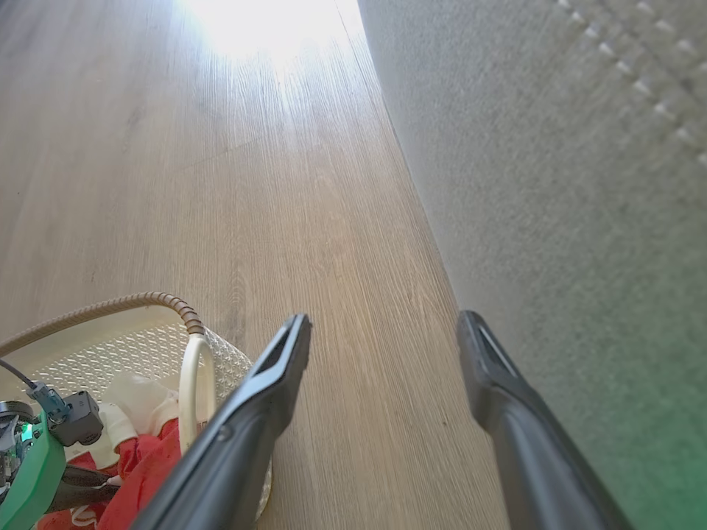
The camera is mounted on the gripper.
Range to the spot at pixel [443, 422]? 35.4 centimetres
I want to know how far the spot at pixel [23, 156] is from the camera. 84.3 centimetres
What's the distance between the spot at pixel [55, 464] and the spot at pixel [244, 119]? 55.1 centimetres
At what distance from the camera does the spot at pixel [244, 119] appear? 65.0 centimetres
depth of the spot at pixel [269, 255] 49.8 centimetres
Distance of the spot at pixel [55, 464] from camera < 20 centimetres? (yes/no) no
